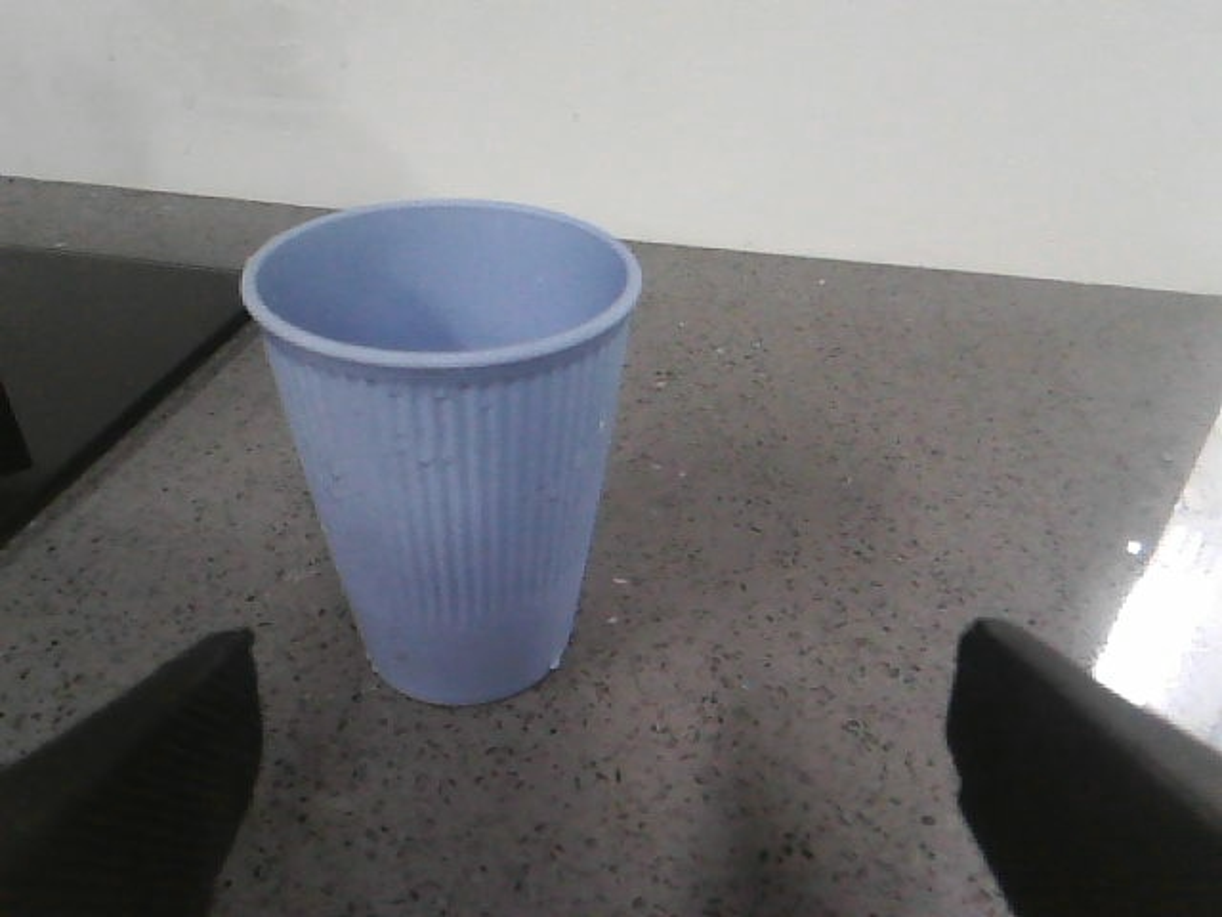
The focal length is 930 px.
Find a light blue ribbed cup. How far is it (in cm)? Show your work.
Location: (447, 335)
Edges: (414, 203), (565, 644)
Size in pixels = sqrt((565 - 414)**2 + (644 - 203)**2) = 466 px
True size ~ 11.6 cm
Distance from the camera = focal length * true size / size in pixels = 930 * 11.6 / 466 = 23.2 cm
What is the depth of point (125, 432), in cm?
32.7
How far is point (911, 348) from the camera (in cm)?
40.7
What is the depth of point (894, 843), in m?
0.21
